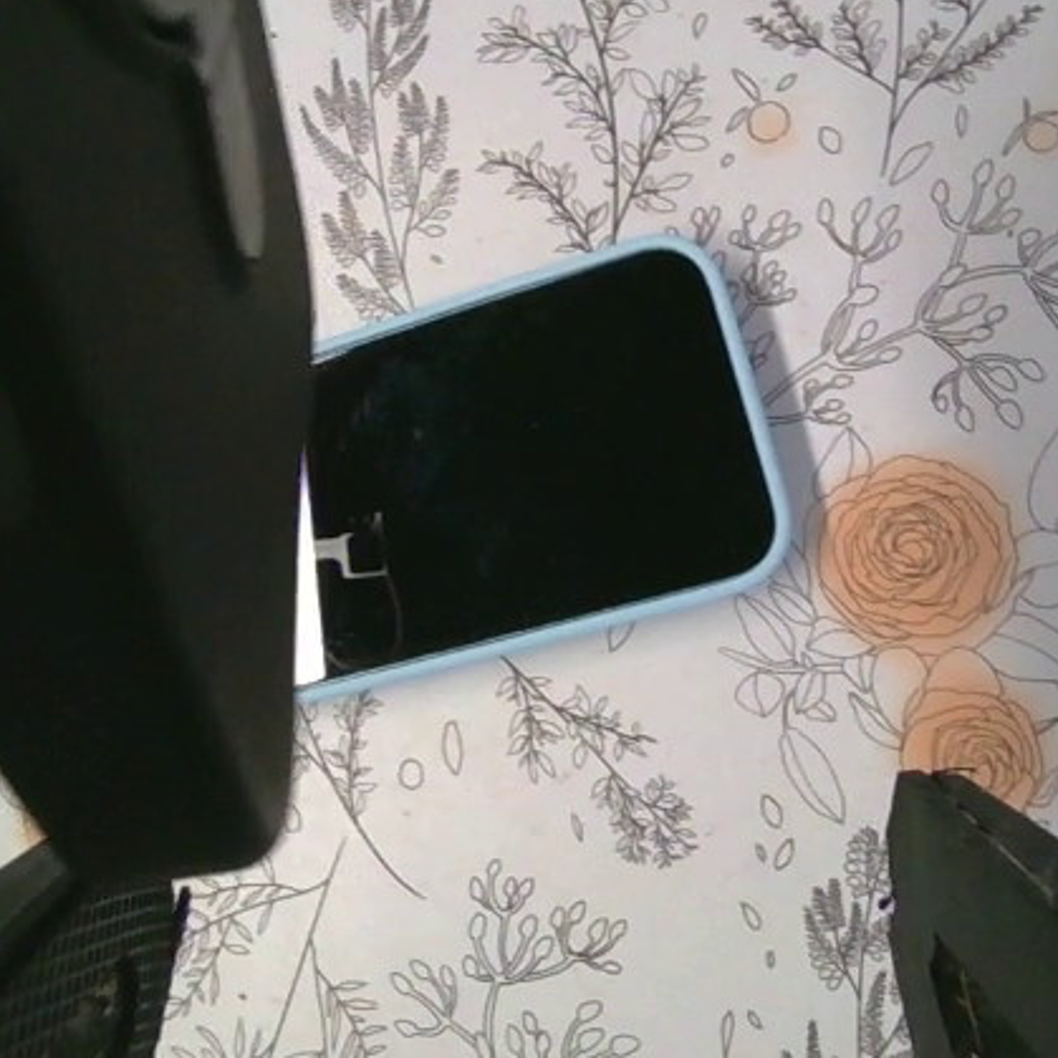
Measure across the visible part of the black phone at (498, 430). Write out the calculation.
Physical span: about 7.4 cm
Endpoints: (461, 299), (557, 637)
Span in the image = sqrt((557 - 461)^2 + (637 - 299)^2) = 351 px
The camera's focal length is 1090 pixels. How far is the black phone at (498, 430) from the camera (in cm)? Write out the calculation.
Distance = focal length * physical span / span in the image = 1090 * 7.4 / 351 = 23.0 cm
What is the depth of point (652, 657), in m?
0.23
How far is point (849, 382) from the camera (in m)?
0.22
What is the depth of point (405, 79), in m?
0.26
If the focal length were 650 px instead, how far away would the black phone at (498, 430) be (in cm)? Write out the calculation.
Distance = focal length * physical span / span in the image = 650 * 7.4 / 351 = 13.7 cm
